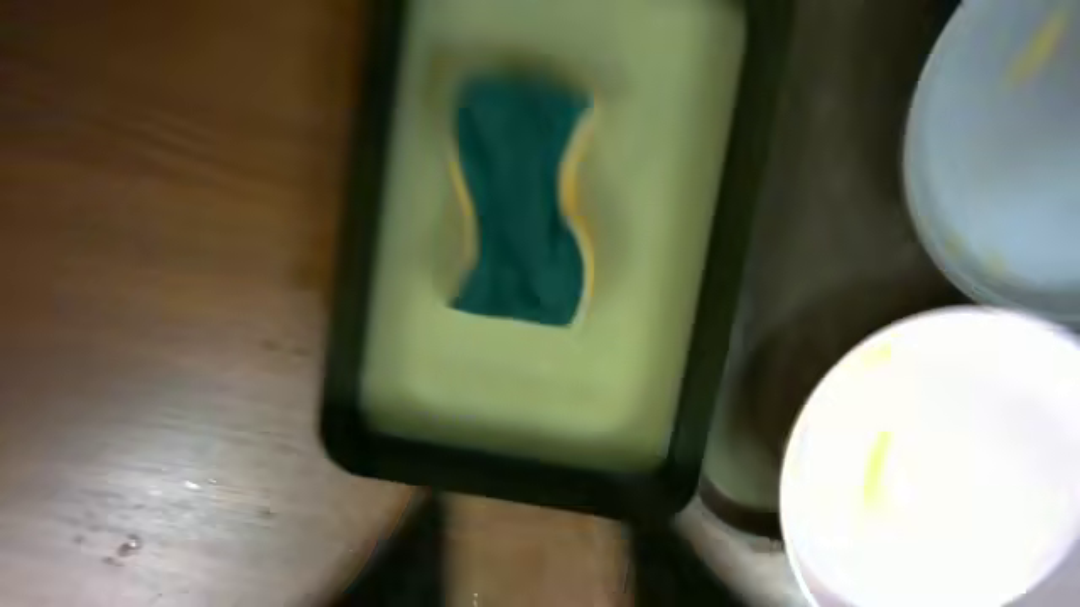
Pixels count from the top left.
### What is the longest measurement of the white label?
There isn't a white label in this view.

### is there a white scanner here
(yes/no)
No.

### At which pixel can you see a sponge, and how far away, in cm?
column 515, row 194, 26 centimetres

